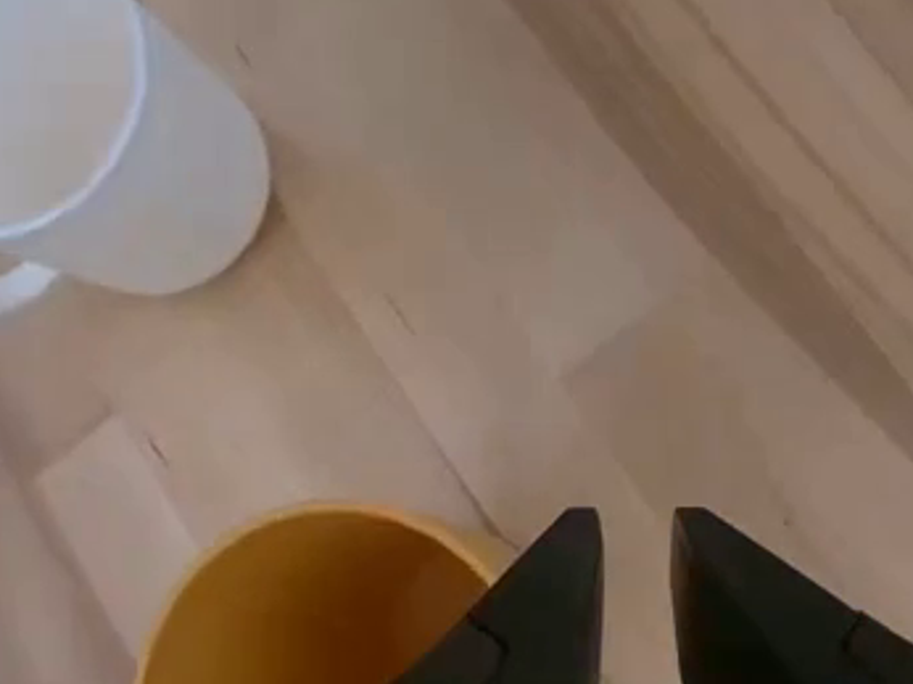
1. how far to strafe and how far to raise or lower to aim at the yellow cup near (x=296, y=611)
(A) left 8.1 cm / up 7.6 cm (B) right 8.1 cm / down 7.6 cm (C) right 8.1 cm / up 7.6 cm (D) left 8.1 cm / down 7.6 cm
D
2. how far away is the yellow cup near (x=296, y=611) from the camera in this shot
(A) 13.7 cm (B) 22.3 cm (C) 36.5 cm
B
